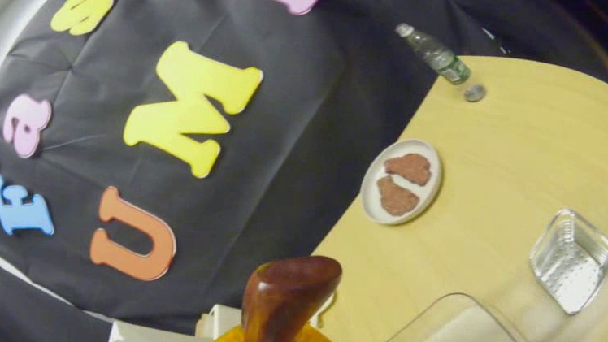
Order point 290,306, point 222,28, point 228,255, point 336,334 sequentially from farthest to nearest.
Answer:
1. point 228,255
2. point 222,28
3. point 336,334
4. point 290,306

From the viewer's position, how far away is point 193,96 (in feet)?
2.06

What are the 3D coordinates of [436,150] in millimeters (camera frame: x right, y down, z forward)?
(277, -59, 498)

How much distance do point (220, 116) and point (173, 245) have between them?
44.1 centimetres

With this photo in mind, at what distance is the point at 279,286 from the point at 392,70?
741mm

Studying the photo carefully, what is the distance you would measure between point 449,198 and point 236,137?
51.7 centimetres

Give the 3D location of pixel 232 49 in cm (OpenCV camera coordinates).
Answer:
(-17.2, -37.6, 61.1)

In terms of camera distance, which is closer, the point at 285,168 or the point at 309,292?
the point at 309,292

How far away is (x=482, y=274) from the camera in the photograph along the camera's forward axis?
0.28 m

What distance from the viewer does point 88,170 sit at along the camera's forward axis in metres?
0.58

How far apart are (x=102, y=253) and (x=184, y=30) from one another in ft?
2.64

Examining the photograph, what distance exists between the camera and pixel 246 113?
0.65 metres

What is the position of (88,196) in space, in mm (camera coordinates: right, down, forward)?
(-640, 54, 586)

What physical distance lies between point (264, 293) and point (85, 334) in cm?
108.9

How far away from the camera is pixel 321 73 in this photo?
642mm

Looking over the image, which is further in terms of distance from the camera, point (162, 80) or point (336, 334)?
point (162, 80)

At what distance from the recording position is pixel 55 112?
0.53 metres

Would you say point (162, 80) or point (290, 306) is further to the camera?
point (162, 80)

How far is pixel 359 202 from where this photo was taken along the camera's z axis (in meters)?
0.64

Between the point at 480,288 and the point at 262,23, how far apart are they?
78.4 cm

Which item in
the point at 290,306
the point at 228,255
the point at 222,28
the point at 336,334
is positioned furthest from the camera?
the point at 228,255

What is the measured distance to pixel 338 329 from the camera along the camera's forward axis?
0.43 metres

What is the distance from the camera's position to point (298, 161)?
0.68 m
